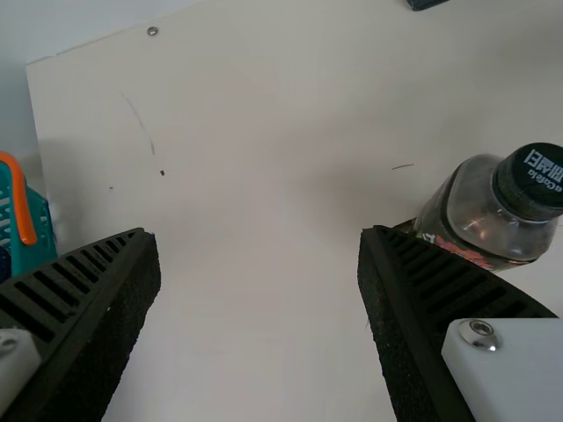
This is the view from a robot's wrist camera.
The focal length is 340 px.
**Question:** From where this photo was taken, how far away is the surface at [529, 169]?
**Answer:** ~0.174 m

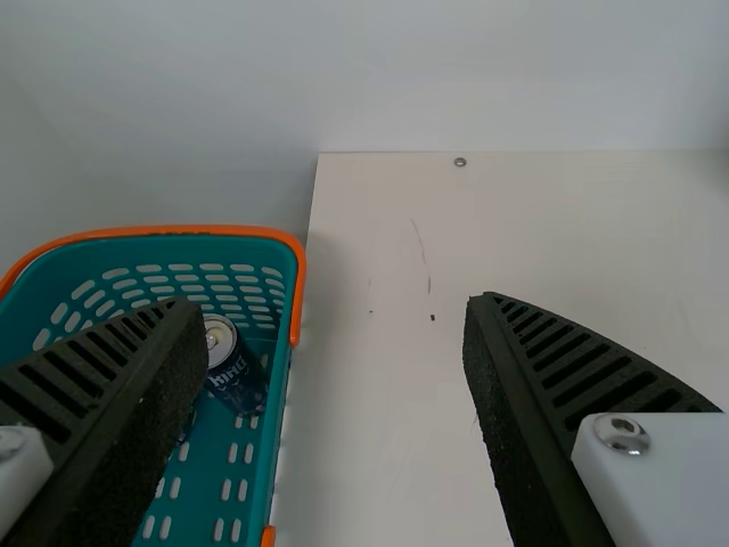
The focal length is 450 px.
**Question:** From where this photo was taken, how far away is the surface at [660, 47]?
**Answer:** ~0.420 m

